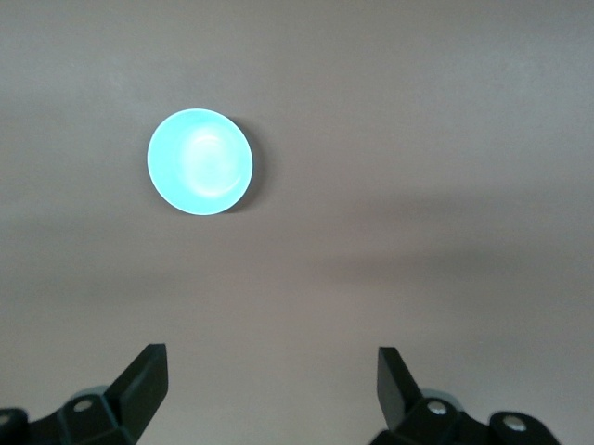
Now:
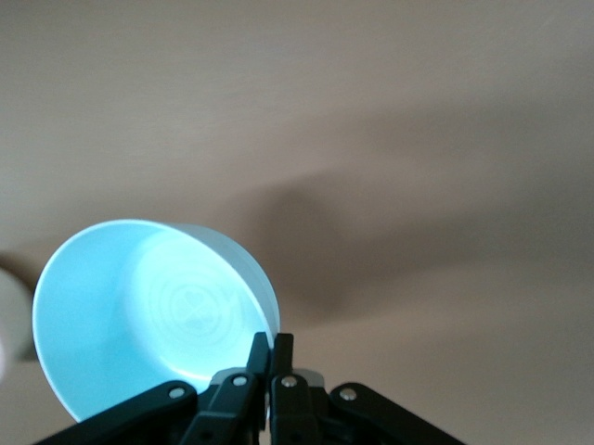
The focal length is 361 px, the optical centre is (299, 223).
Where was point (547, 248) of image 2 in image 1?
[310, 172]
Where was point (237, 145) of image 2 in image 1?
[139, 75]
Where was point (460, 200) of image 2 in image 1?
[265, 134]
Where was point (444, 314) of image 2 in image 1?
[250, 206]
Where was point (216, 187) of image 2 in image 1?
[121, 99]
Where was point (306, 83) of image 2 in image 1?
[186, 48]
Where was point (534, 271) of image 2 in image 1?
[302, 185]
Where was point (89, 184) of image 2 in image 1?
[32, 80]
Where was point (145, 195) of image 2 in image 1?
[72, 95]
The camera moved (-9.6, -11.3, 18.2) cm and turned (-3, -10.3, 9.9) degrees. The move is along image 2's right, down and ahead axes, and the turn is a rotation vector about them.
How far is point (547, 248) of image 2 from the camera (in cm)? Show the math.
In image 1: (310, 172)
Lens distortion: small
Without the rotation = (310, 172) rotated by (3, 10.3, -9.9) degrees = (365, 145)
Parallax in x = 365 − 547 = -182 px
Pixels from centre = 365 − 299 = 66 px
Depth = (focal length × move right − pixels from centre × move ahead) ÷ parallax = (361 × (-9.6) − 66 × 18.2) ÷ (-182) = (-3465.6 − 1201.2) ÷ (-182) = -4666.8 ÷ (-182) = 25.6 cm
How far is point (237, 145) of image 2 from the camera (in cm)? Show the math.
In image 1: (139, 75)
Lens distortion: small
Without the rotation = (139, 75) rotated by (3, 10.3, -9.9) degrees = (186, 86)
Parallax in y = 86 − 145 = -59 px
Pixels from centre = 86 − 223 = -137 px
Depth = (focal length × move down − pixels from centre × move ahead) ÷ parallax = (361 × (-11.3) − (-137) × 18.2) ÷ (-59) = (-4079.3 − (-2493.4)) ÷ (-59) = -1585.9 ÷ (-59) = 26.9 cm
